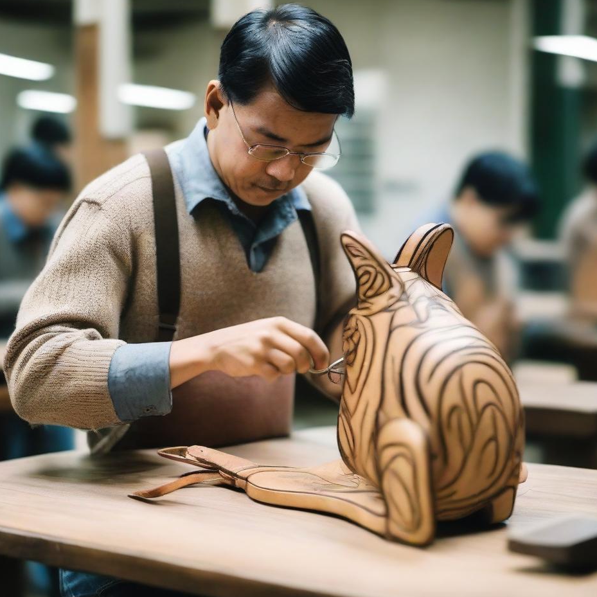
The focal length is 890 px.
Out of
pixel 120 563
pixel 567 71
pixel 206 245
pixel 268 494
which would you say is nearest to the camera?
pixel 120 563

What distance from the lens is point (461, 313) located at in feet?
4.14

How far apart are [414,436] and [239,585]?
0.88 feet

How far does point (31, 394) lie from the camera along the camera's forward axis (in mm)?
1424

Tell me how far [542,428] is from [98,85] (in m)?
2.11

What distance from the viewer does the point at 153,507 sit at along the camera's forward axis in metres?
1.27

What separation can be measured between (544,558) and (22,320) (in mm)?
893

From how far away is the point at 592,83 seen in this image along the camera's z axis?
5.88 metres

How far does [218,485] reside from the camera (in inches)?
55.5

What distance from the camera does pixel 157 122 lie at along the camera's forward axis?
310 inches

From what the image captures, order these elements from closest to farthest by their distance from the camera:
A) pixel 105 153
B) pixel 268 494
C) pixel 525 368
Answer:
pixel 268 494, pixel 105 153, pixel 525 368

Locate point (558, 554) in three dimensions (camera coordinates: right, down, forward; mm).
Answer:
(290, 285, 993)

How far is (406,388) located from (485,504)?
0.19 metres

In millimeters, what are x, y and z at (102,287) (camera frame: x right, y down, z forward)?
(-327, -18, 1490)

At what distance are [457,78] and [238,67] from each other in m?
5.35

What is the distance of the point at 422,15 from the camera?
6.62m

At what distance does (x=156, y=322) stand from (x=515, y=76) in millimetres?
5030

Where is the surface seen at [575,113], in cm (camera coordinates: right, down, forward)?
(181, -121, 583)

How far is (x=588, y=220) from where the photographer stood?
4.20 meters

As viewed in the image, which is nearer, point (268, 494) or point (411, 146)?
point (268, 494)

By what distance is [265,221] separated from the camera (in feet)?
5.68

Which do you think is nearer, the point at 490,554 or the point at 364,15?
the point at 490,554

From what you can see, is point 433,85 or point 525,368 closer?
point 525,368
